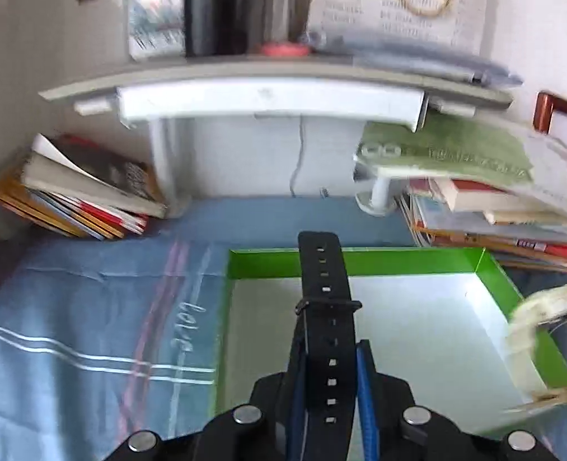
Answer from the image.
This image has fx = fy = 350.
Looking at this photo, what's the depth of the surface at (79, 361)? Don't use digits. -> twenty-nine centimetres
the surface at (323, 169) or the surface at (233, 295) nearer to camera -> the surface at (233, 295)
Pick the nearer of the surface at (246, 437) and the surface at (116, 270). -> the surface at (246, 437)
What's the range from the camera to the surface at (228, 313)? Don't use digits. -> thirty centimetres
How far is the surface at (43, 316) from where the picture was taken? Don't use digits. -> thirty-three centimetres
